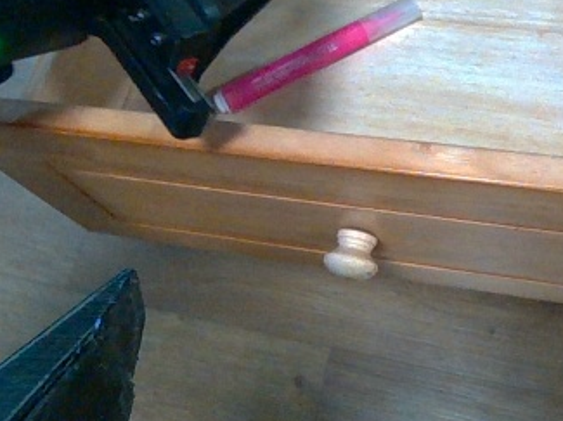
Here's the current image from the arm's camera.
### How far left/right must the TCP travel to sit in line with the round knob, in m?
0.012 meters to the left.

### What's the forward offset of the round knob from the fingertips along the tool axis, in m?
0.158 meters.

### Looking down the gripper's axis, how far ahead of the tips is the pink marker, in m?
0.302 meters.

